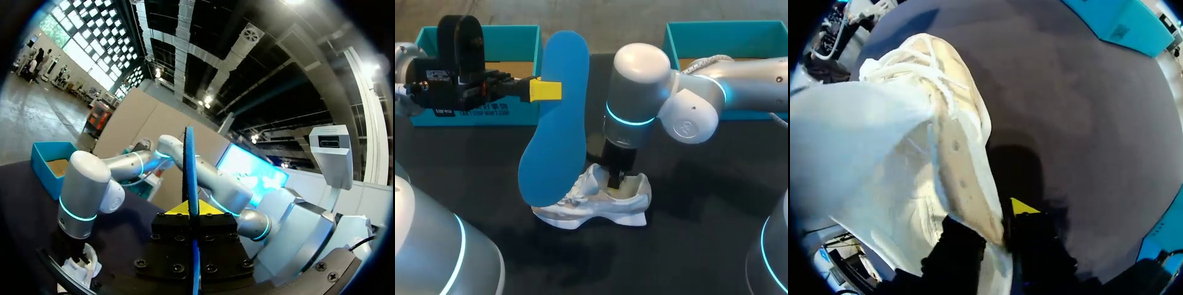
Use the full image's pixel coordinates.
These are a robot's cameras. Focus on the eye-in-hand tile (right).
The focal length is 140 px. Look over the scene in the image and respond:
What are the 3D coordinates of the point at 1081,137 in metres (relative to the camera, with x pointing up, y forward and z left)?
(0.011, 0.134, -0.109)

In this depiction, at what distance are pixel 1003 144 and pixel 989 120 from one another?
0.099ft

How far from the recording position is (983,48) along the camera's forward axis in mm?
163

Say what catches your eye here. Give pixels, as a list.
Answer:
- shoe (891,137)

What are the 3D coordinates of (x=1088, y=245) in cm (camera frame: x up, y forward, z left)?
(-13.7, 11.7, -13.5)

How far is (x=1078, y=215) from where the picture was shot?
0.414ft

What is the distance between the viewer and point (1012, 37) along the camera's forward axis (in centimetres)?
15.9

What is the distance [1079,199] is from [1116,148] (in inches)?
3.40

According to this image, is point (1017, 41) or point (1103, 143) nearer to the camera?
point (1103, 143)

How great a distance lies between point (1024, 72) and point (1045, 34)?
0.10 m

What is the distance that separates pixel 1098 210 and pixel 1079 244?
53mm

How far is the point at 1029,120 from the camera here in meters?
0.14

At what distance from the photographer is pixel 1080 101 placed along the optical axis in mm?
138

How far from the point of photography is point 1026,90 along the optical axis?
0.15m

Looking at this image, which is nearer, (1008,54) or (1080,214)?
(1080,214)

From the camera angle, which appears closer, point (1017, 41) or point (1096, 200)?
point (1096, 200)

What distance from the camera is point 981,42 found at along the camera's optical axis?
165mm

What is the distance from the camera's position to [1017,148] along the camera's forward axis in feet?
0.47
